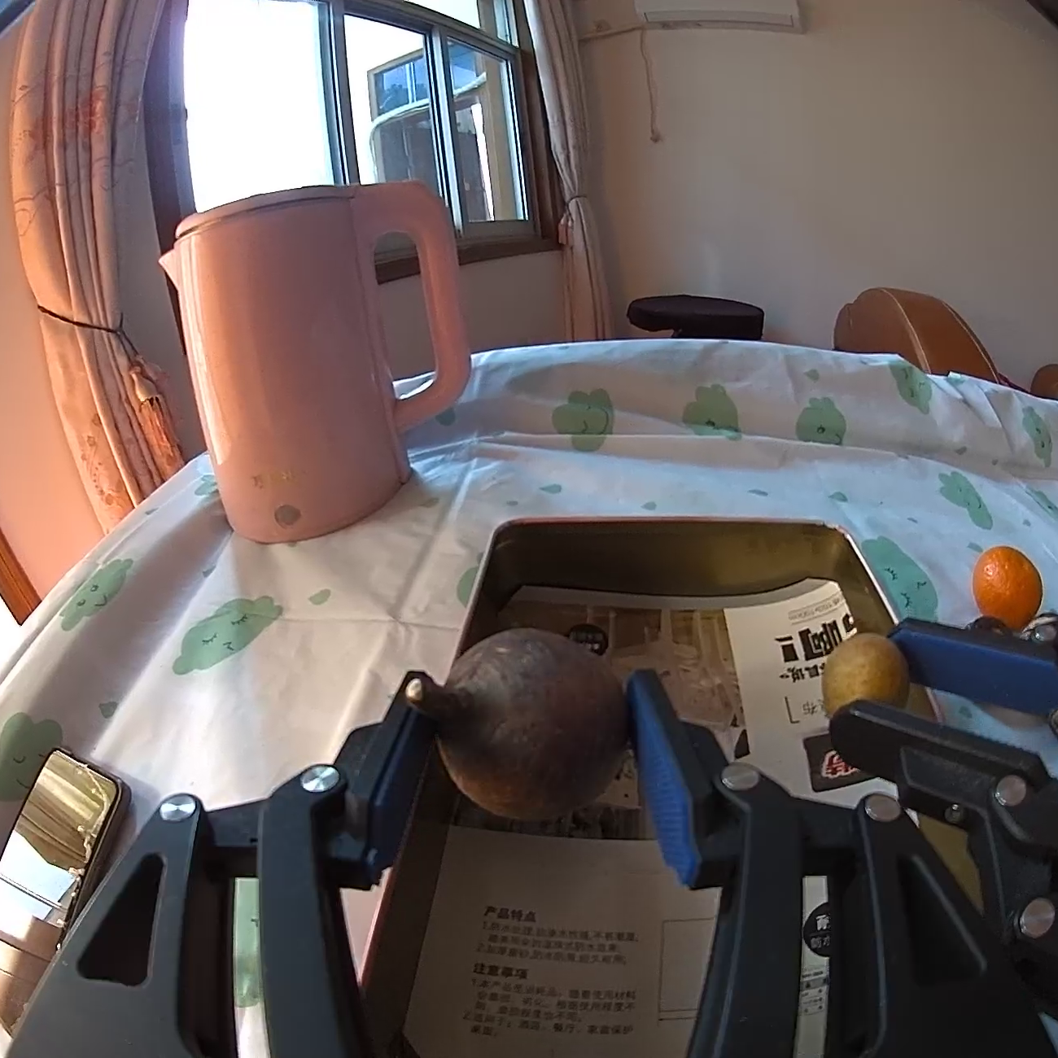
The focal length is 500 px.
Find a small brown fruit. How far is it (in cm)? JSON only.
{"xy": [528, 714], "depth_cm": 10.0}
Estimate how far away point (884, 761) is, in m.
0.08
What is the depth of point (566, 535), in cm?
20.8
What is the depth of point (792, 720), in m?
0.16
